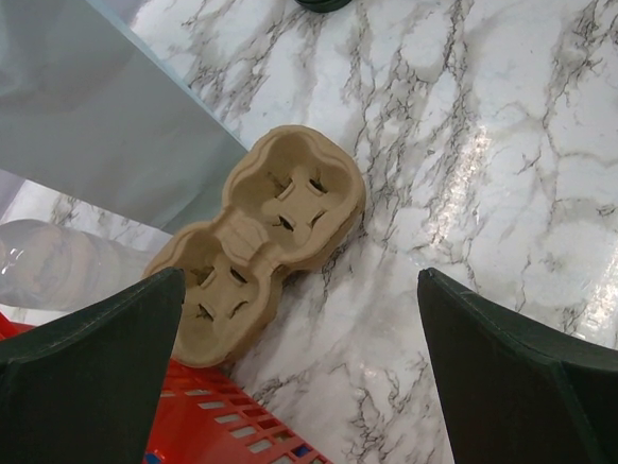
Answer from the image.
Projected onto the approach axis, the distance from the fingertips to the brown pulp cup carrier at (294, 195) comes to 186 millimeters.
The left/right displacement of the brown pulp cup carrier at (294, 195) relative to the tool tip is 14 millimeters to the left.
